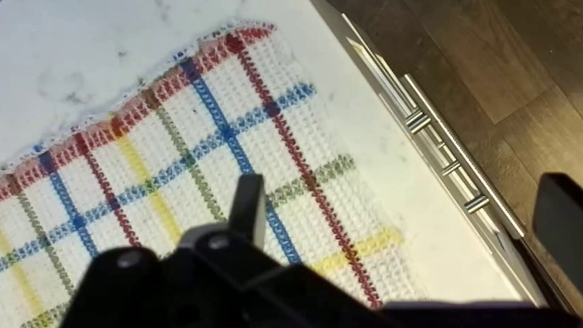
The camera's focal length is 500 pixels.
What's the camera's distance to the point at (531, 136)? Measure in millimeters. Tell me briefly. The distance between the lens and the point at (531, 136) is 1086 mm.
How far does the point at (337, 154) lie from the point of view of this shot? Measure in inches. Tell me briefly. The point at (337, 154) has a depth from the camera of 10.6 in.
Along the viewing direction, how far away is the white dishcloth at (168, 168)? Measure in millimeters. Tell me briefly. The white dishcloth at (168, 168) appears at a camera distance of 298 mm.
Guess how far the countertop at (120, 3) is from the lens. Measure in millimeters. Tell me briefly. The countertop at (120, 3) has a depth from the camera of 293 mm.
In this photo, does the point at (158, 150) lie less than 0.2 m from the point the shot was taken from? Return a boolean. False
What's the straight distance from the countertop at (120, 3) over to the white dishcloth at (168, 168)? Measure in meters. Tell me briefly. The countertop at (120, 3) and the white dishcloth at (168, 168) are 0.099 m apart.
